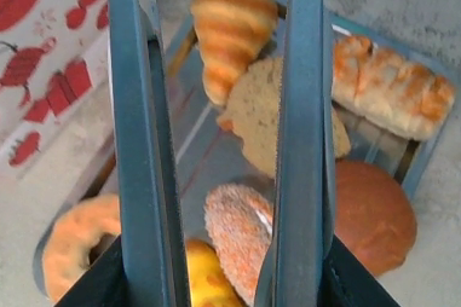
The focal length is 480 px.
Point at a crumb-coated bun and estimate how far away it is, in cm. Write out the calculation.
Position in the image: (238, 216)
Edges: (238, 185), (238, 294)
Size in pixels = 294 - 185 = 109 px
Physical size ≈ 8.3 cm
Distance from the camera = focal length * physical size / size in pixels = 480 * 8.3 / 109 = 36.6 cm
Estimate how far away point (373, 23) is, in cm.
46.6
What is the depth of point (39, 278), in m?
0.413
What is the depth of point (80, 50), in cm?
40.6
